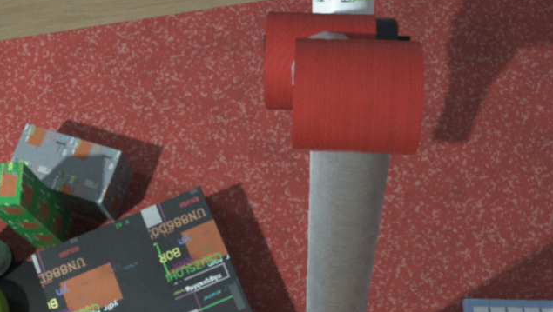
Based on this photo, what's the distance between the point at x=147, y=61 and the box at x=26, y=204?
30.6 cm

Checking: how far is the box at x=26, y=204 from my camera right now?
88.4 cm

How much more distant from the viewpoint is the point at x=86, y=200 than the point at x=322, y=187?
41.3 cm

